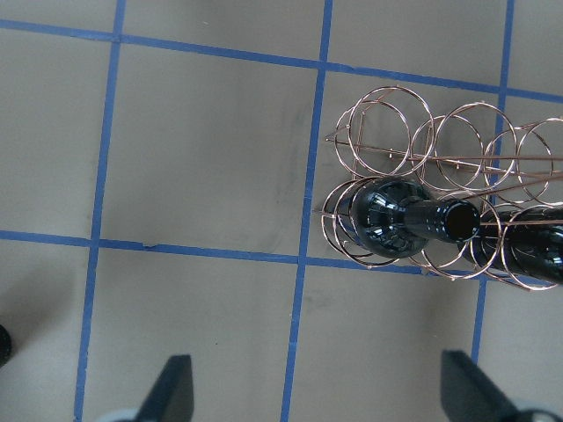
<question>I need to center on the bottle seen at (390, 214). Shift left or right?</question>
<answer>right</answer>
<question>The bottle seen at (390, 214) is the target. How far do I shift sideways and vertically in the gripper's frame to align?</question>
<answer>right 2.9 in, up 1.4 in</answer>
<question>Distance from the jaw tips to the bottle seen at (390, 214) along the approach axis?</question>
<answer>about 6.8 in</answer>
